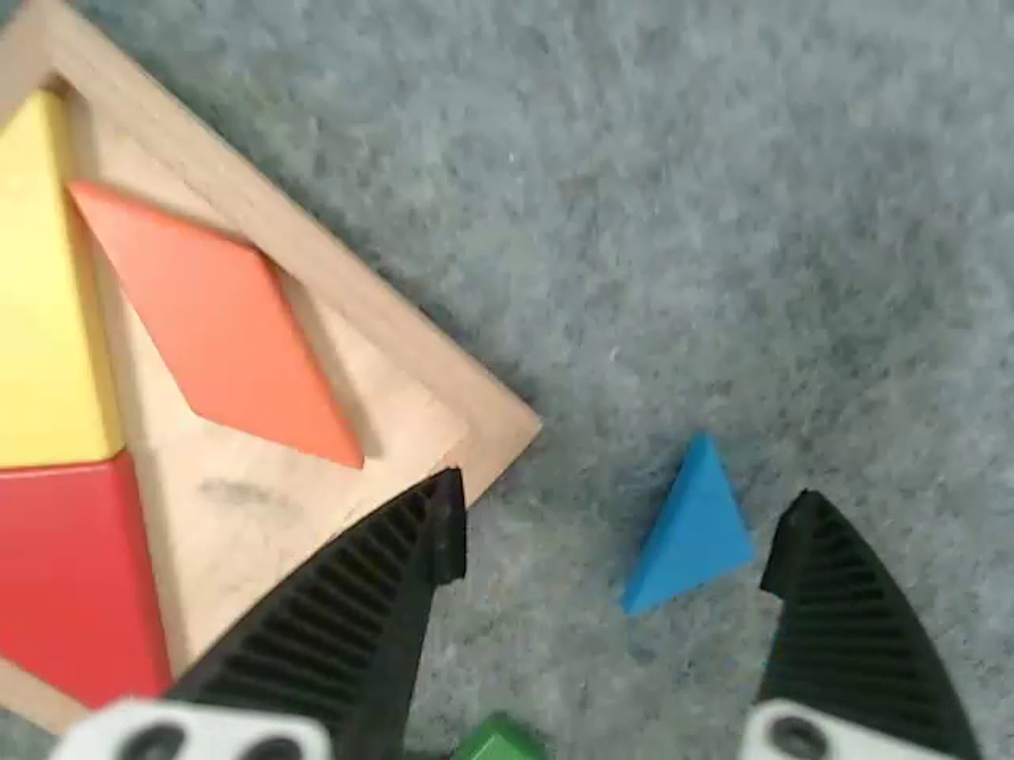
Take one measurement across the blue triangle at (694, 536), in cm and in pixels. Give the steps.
True span ~ 2.4 cm
Opposite edges: (655, 518), (745, 560)
Apparent span = sqrt((745 - 655)**2 + (560 - 518)**2) = 99 px
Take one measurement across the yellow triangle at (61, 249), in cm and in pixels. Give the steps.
True span ~ 7.1 cm
Opposite edges: (61, 98), (61, 463)
Apparent span = 463 - 98 = 365 px
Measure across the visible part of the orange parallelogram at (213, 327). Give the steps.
True span ~ 2.7 cm
Opposite edges: (162, 357), (280, 289)
Apparent span = sqrt((280 - 162)**2 + (357 - 289)**2) = 136 px
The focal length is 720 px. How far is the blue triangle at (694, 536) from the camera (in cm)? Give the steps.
Depth = focal length * true span / apparent span = 720 * 2.4 / 99 = 17.5 cm
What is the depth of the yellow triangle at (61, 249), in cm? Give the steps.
Depth = focal length * true span / apparent span = 720 * 7.1 / 365 = 14.0 cm
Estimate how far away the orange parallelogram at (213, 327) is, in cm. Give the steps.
Depth = focal length * true span / apparent span = 720 * 2.7 / 136 = 14.3 cm
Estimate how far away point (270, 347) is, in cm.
15.0
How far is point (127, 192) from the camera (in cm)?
14.1
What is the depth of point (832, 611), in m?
0.09
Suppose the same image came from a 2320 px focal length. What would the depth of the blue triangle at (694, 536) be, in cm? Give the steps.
Depth = focal length * true span / apparent span = 2320 * 2.4 / 99 = 56.2 cm
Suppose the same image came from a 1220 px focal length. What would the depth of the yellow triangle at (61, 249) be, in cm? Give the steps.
Depth = focal length * true span / apparent span = 1220 * 7.1 / 365 = 23.7 cm
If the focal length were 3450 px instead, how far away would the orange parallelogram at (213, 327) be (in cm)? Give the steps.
Depth = focal length * true span / apparent span = 3450 * 2.7 / 136 = 68.5 cm
